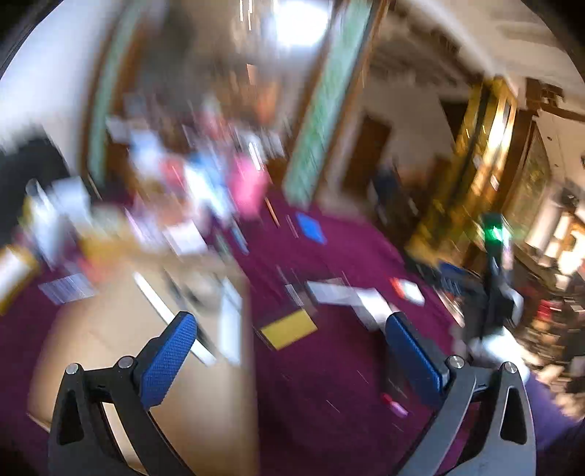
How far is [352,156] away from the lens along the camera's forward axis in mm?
4632

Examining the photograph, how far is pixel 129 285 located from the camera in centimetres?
25.5

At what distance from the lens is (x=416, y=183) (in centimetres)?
328.3

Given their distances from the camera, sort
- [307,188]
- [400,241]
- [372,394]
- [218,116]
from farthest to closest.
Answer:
[400,241] > [307,188] > [218,116] > [372,394]

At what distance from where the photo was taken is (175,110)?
43.99 inches

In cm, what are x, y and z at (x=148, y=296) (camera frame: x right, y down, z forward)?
(-19.4, 6.8, 25.5)

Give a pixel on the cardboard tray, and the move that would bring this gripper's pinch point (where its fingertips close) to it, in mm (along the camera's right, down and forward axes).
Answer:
[110,330], offset (-214, 64, 57)

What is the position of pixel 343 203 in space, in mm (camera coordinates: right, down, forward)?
(965, -802, 4069)

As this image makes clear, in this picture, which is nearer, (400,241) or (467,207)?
(467,207)

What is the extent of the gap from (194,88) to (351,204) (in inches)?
141.31

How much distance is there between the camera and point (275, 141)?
125.1cm

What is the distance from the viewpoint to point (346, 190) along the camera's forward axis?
5.08 metres

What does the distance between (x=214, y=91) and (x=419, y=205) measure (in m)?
3.40

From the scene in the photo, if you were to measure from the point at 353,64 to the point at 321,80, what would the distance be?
0.27 m

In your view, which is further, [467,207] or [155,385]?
[467,207]

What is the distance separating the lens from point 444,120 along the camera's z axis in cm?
350.2

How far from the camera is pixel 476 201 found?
164.0cm

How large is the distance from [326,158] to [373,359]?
1.34 metres
